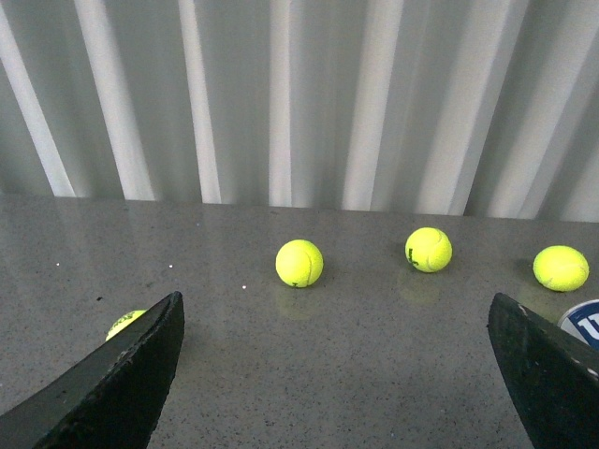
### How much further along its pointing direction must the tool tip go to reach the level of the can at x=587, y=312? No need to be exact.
20 cm

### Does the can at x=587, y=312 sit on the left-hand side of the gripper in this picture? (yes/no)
no

